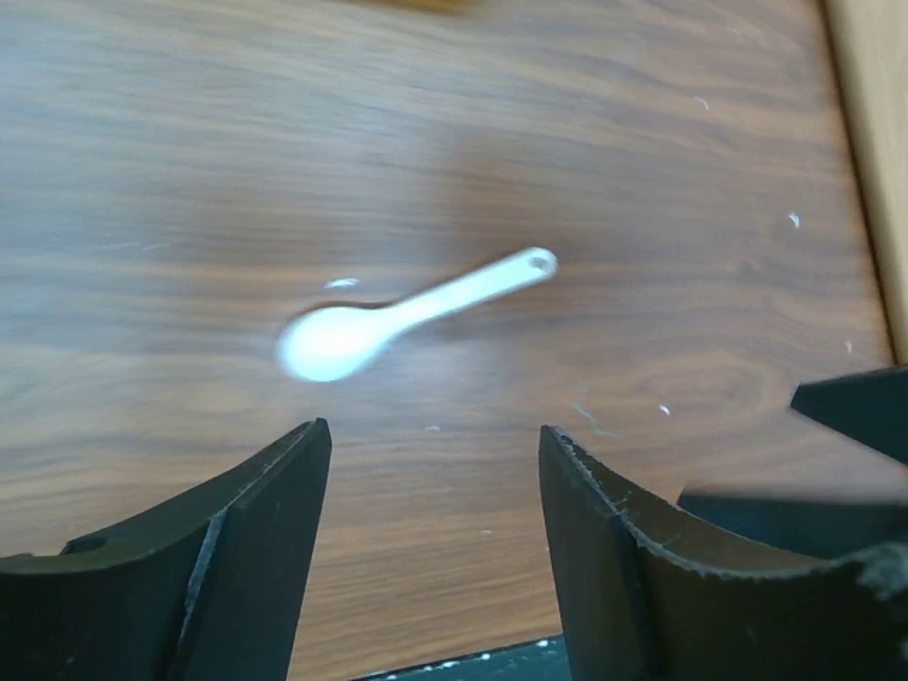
Tell me the along-axis distance from the gripper's tips to the spoon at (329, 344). Reply in plain English.
Answer: It's 8.6 centimeters.
For alignment with the spoon, what lateral step should the arm take? Reply in plain English.
Answer: 5.1 centimeters left, approximately.
